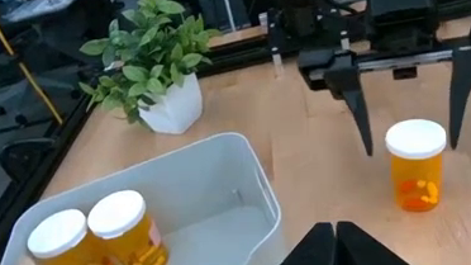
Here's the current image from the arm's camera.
Which direction, left or right as seen in the image, should the cap at pixel (x=58, y=233) be nudged to get it closer to the orange pill bottle at pixel (x=415, y=136)?
a: left
b: right
b
Would a small pan to the right move the cap at pixel (x=58, y=233) closer to the edge of the picture?
a: no
b: yes
b
